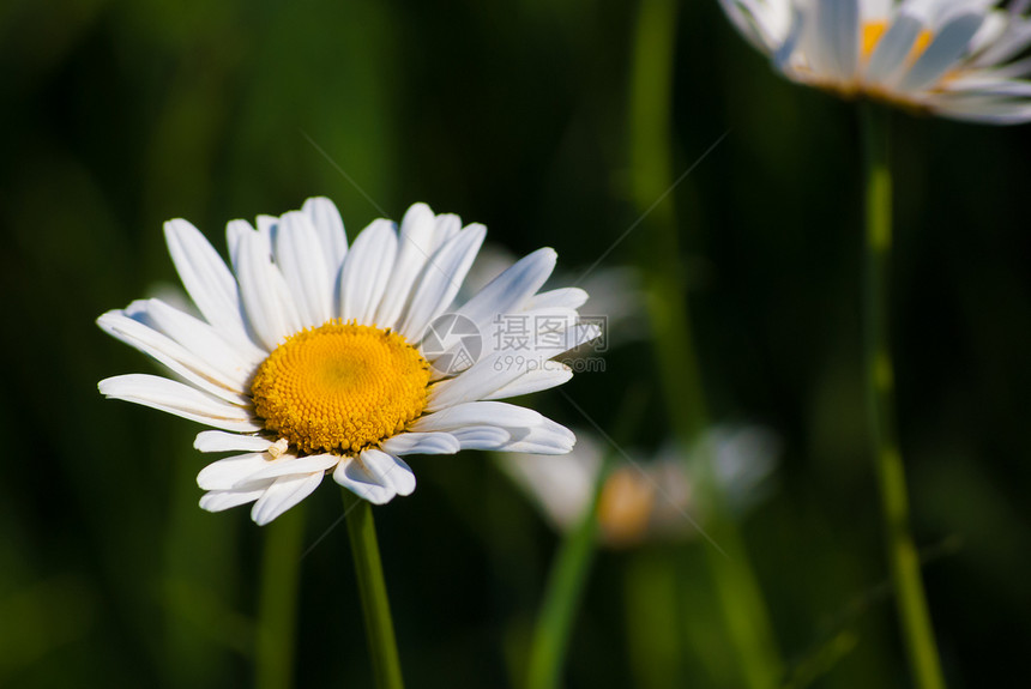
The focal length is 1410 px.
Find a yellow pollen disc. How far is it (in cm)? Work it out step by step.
Position in the image: (341, 387)
Edges: (254, 399), (428, 375)
Size in pixels = sqrt((428 - 254)^2 + (399 - 375)^2) = 176 px
Actual size ≈ 1.6 cm
Depth = focal length * actual size / size in pixels = 1410 * 1.6 / 176 = 12.8 cm
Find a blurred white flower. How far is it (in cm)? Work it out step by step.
Position in the image: (649, 484)
Edges: (526, 494), (771, 472)
Size in pixels = sqrt((771 - 526)^2 + (494 - 472)^2) = 246 px
Actual size ≈ 3.7 cm
Depth = focal length * actual size / size in pixels = 1410 * 3.7 / 246 = 21.2 cm
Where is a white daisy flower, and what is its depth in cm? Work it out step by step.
Position in the image: (345, 352)
Edges: (101, 381), (597, 334)
Size in pixels = sqrt((597 - 101)^2 + (381 - 334)^2) = 498 px
Actual size ≈ 4.8 cm
Depth = focal length * actual size / size in pixels = 1410 * 4.8 / 498 = 13.6 cm
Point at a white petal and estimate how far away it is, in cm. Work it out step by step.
Position in the image: (507, 368)
Edges: (427, 404), (600, 328)
Size in pixels = sqrt((600 - 427)^2 + (404 - 328)^2) = 189 px
Actual size ≈ 1.7 cm
Depth = focal length * actual size / size in pixels = 1410 * 1.7 / 189 = 12.7 cm
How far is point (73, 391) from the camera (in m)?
0.240
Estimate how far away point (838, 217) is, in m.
0.250
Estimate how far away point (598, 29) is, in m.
0.263
